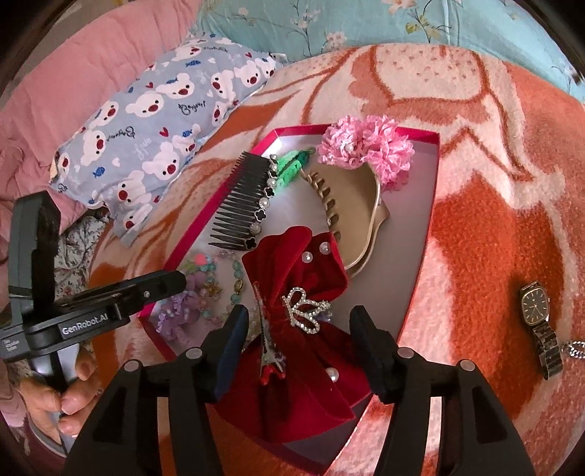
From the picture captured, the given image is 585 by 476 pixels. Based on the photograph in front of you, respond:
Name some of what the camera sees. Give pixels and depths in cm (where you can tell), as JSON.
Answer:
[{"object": "dark metal band", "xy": [550, 352]}, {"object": "box", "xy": [427, 205]}, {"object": "small Eiffel Tower hair clip", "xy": [268, 352], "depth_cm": 9.6}, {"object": "blanket", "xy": [486, 220], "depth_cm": 14.3}, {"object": "silver rhinestone crown brooch", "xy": [305, 309], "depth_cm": 11.4}]

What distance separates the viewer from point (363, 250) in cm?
13.9

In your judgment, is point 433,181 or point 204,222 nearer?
point 433,181

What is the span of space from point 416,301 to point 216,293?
0.159m

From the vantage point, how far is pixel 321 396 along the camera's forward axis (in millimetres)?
79

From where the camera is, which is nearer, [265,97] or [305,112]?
[305,112]

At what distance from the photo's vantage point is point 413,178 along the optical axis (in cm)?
17.8

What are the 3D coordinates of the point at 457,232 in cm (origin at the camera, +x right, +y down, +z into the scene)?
(12.9, -1.5, 14.7)

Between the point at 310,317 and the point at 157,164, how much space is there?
1.267 feet

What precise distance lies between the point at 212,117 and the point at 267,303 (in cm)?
43.3

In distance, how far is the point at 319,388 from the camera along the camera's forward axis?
3.21 inches

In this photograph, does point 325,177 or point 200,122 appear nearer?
point 325,177

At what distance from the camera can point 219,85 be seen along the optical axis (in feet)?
1.167

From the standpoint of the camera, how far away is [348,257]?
14.0 cm

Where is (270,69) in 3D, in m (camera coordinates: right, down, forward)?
(-0.066, -0.445, 0.419)

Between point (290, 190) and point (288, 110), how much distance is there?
21.5cm

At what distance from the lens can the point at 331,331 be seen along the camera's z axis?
0.349 ft

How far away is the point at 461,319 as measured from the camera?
118 millimetres
